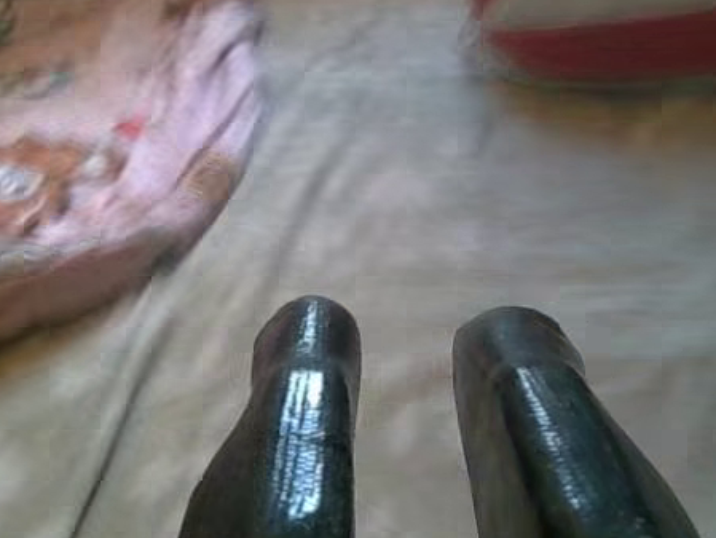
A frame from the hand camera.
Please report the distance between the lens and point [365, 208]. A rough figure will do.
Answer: 0.62 meters
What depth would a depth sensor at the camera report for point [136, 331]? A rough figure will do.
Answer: 0.50 meters
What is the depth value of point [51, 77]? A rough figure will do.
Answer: 0.96 meters
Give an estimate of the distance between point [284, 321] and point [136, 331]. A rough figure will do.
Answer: 0.44 meters
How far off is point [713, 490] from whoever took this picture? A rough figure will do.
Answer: 0.34 meters
